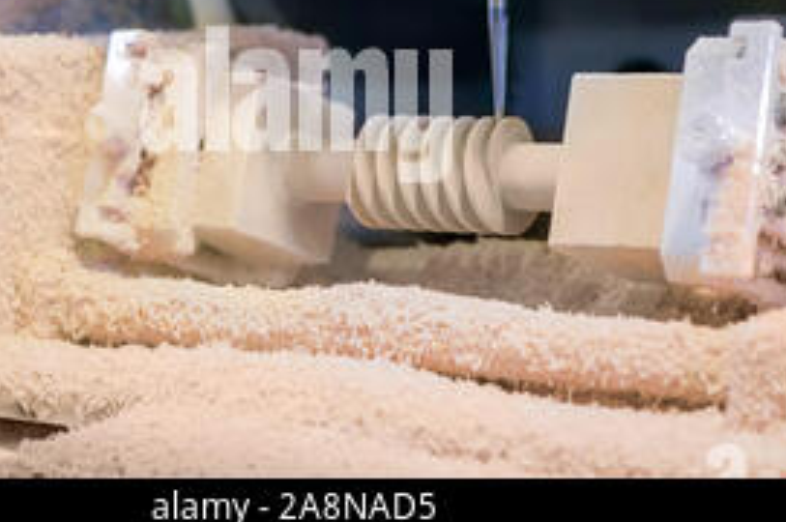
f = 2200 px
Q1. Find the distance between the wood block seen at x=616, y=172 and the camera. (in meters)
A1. About 0.562 meters

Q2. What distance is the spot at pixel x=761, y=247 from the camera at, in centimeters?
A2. About 53.3 centimeters

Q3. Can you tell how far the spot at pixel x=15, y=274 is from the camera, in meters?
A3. About 0.613 meters

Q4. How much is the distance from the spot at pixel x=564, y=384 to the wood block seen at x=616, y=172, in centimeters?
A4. About 6.0 centimeters

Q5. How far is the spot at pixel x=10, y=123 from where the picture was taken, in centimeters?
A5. About 61.5 centimeters

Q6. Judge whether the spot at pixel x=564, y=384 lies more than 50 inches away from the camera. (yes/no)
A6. No

